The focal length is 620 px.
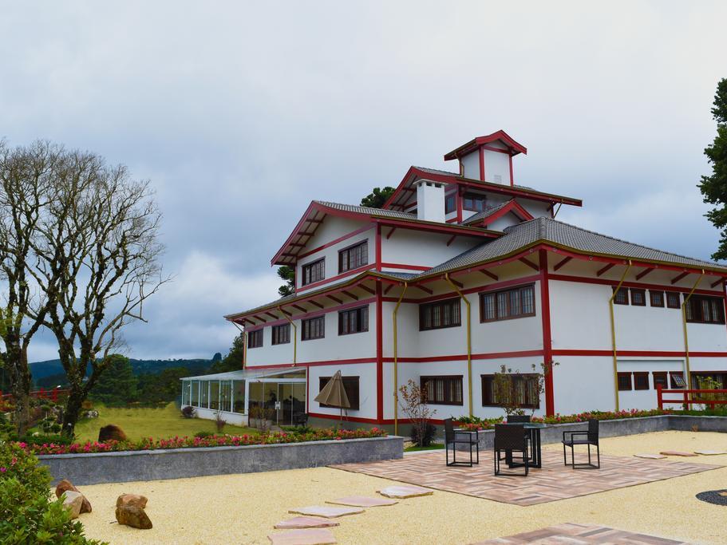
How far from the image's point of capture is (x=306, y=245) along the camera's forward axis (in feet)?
103

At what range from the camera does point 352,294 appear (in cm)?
2490

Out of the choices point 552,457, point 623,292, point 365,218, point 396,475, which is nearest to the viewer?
point 396,475

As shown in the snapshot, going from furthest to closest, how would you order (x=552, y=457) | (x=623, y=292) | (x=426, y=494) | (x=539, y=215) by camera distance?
(x=539, y=215), (x=623, y=292), (x=552, y=457), (x=426, y=494)

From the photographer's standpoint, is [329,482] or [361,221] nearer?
[329,482]

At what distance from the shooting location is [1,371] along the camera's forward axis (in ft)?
155

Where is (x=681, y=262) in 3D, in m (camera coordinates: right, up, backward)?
(10.60, 0.32, -20.49)

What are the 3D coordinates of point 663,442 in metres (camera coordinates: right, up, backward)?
(7.63, -4.32, -15.62)

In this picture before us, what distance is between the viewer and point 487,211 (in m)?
27.3

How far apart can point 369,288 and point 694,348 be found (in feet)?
39.3

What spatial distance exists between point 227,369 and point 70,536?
48.4 meters

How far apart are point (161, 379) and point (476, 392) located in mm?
39654

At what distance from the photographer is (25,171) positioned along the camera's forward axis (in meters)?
24.4

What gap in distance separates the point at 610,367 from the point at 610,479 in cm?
966

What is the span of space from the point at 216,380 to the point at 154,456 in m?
22.7

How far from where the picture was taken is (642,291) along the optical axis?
68.9ft

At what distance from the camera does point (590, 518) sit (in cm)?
771

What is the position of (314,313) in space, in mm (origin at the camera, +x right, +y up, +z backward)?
(-2300, -1930, -28727)

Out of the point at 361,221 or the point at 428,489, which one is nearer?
the point at 428,489

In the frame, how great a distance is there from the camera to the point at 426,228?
2443 cm

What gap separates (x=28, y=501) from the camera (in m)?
4.31

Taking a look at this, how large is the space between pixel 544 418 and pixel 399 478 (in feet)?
23.4

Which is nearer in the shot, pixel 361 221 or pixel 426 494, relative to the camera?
pixel 426 494
